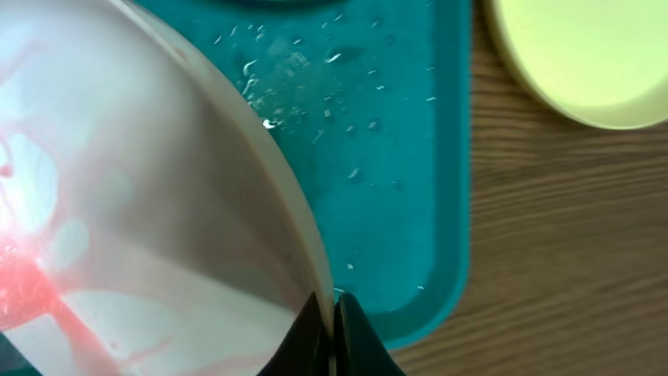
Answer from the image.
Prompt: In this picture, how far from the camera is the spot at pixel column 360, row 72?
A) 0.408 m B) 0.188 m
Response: B

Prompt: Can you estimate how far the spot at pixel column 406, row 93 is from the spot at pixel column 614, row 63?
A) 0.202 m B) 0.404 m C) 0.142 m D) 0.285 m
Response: C

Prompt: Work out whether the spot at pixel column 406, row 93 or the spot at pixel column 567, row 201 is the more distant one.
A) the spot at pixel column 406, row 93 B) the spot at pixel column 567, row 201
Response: B

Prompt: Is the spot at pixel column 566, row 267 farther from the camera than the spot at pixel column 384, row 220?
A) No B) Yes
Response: B

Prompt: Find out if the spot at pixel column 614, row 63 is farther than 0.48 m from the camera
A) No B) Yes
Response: A

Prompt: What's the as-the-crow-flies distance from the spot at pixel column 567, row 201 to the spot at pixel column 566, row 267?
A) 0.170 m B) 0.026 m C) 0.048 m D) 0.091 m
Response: C

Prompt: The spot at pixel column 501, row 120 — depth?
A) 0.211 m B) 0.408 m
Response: A

